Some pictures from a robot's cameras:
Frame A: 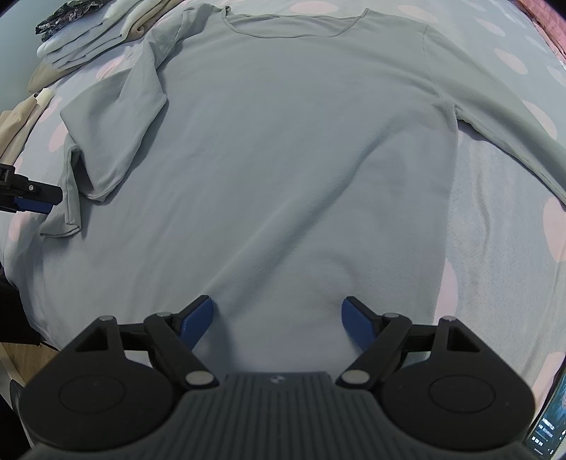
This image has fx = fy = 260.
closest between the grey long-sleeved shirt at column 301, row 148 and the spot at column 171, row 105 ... The grey long-sleeved shirt at column 301, row 148
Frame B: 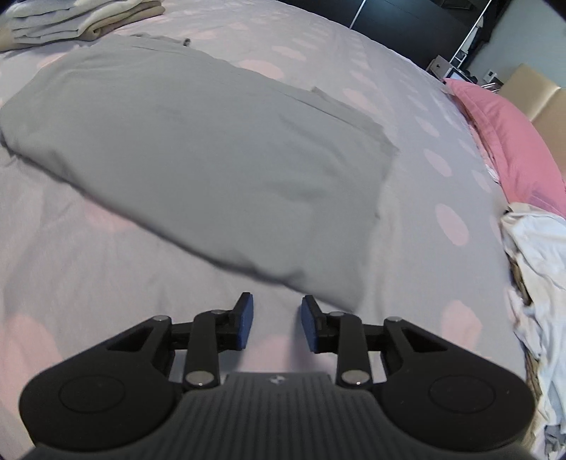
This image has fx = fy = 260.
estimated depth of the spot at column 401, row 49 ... 174.2 centimetres
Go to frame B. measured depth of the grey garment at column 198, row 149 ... 22.6 centimetres
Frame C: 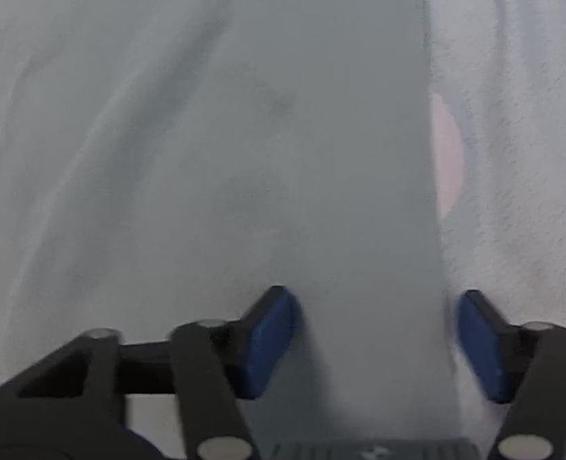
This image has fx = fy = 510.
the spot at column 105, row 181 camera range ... 20.1 centimetres
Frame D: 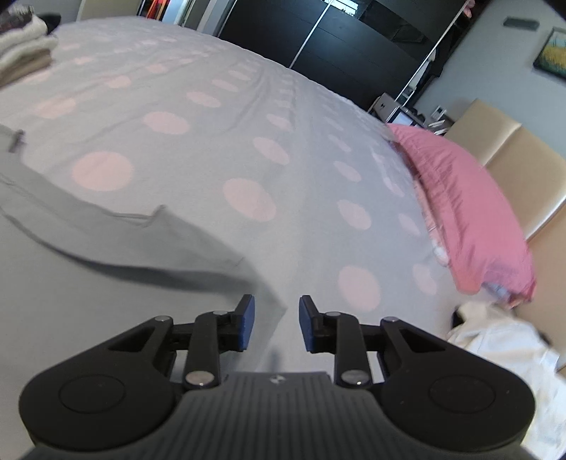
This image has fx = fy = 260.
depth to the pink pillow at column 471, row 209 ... 59.2 centimetres
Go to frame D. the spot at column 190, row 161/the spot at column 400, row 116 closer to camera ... The spot at column 190, row 161
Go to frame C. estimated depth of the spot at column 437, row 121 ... 17.4 centimetres
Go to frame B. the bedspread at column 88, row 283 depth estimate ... 13.9 centimetres
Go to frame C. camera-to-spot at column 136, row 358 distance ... 9.5 centimetres
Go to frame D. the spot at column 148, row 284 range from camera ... 19.5 centimetres
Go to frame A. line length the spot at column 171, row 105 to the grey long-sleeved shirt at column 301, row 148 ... 16.7 centimetres
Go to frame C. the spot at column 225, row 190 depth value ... 18.7 centimetres
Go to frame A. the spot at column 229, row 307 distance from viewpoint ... 17.6 centimetres
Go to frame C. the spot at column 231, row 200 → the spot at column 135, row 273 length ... 4.6 centimetres
